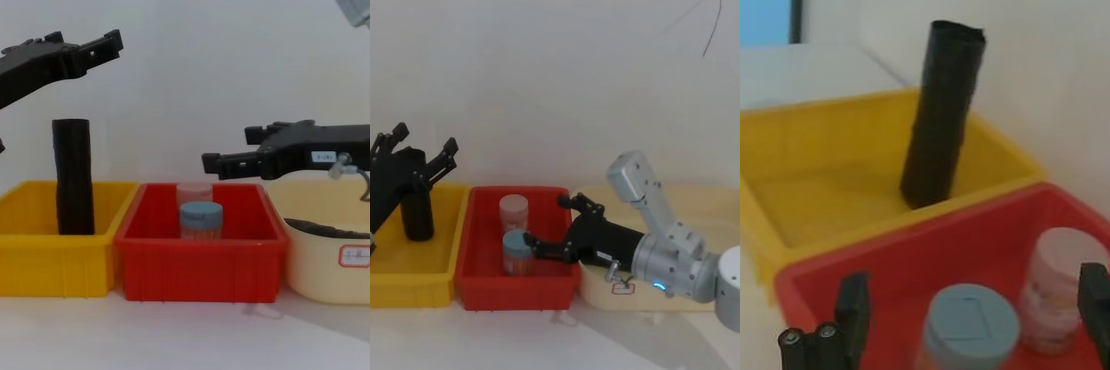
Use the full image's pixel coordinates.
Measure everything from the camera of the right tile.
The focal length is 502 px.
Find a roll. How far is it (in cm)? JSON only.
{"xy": [940, 115], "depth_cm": 39.7}
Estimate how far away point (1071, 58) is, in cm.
45.6
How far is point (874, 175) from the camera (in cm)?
48.7
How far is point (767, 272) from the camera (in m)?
0.323
